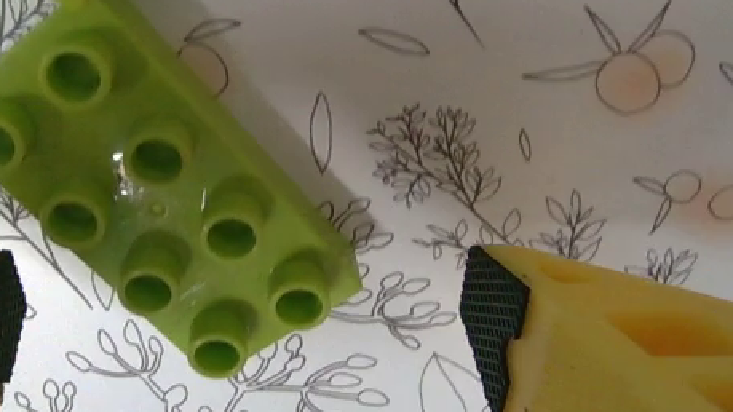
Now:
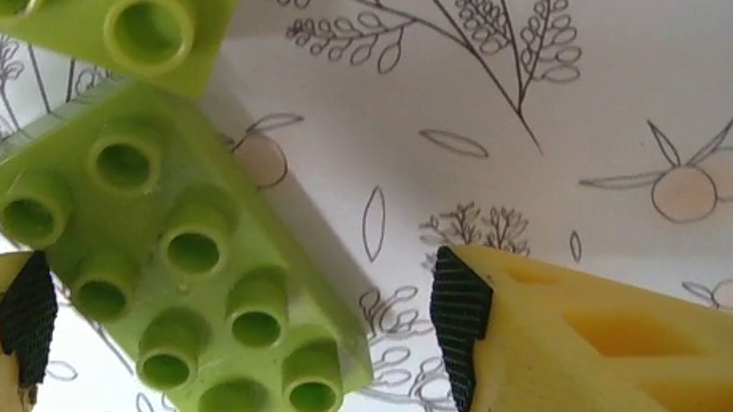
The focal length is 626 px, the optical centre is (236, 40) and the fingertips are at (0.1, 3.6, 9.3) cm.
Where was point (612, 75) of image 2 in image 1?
out of view
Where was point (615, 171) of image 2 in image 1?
[557, 62]
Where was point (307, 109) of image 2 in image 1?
[243, 12]
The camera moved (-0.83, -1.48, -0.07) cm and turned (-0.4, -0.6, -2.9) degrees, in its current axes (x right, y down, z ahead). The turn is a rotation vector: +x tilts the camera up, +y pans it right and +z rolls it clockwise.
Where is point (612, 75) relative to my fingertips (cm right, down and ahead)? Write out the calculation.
In image 1: out of view, so can't triangulate
Depth ≈ 8.9 cm
Right of the camera = (x - centre x) * depth / focal length = (612 - 236) * 8.9 / 626 = 5.3 cm
Down from the camera = (y - centre y) * depth / focal length = (75 - 40) * 8.9 / 626 = 0.5 cm
Offset = (right, down, depth) - fingertips = (5.3, 0.5, 8.9) - (0.1, 3.6, 9.3) = (5.2, -3.1, -0.4) cm
Between the fingers? no
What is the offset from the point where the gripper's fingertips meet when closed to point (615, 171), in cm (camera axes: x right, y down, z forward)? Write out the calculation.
In image 1: (557, 62)
Lens distortion: small
Without the rotation = (557, 62) rotated by (0.4, 0.6, 2.9) degrees = (564, 74)
Shift in y = 74 - 171 = -97 px
Pixels from centre = 74 - 40 = 34 px
Depth = (focal length * move down - pixels from centre * move ahead) / shift = (626 * (-1.48) - 34 * (-0.07)) / (-97) = (-926.48 - (-2.38)) / (-97) = -924.1 / (-97) = 9.5 cm
Right of the camera = (x - centre x) * depth / focal length = (615 - 236) * 9.5 / 626 = 5.8 cm
Down from the camera = (y - centre y) * depth / focal length = (171 - 40) * 9.5 / 626 = 2.0 cm
Offset = (right, down, depth) - fingertips = (5.8, 2.0, 9.5) - (0.1, 3.6, 9.3) = (5.7, -1.6, 0.2) cm
Between the fingers? no
